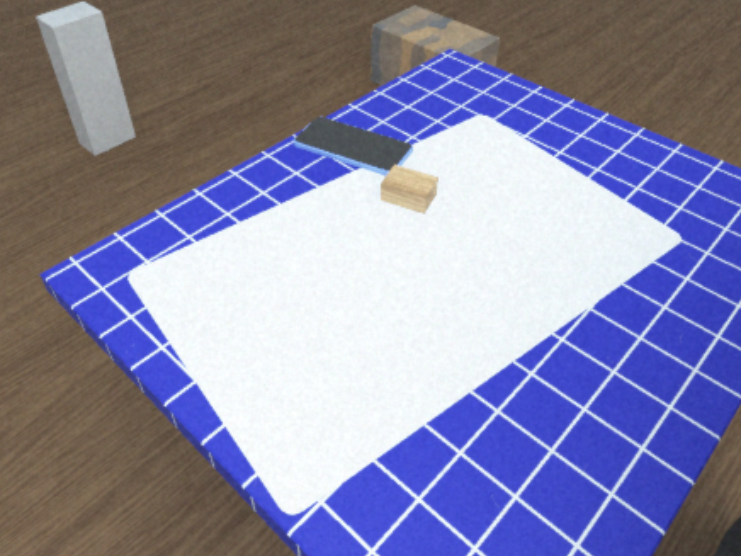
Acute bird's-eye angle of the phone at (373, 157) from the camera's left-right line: 27 degrees
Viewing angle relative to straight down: 43 degrees
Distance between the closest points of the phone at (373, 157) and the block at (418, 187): 1.0 centimeters
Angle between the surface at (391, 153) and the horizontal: 1 degree
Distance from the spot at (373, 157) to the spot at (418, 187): 10.0 centimeters
